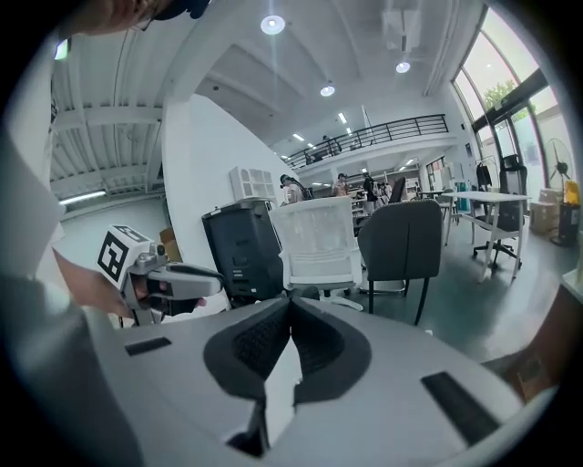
Where in the image can you see a black cabinet? -> (240, 252)
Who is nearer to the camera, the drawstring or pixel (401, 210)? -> Not found
Point to a dark chair. -> (401, 242)
The white chair is less than 140 centimeters from camera, true? -> Yep
Out of pixel (178, 279) and pixel (390, 314), which one is the farther away? -> pixel (390, 314)
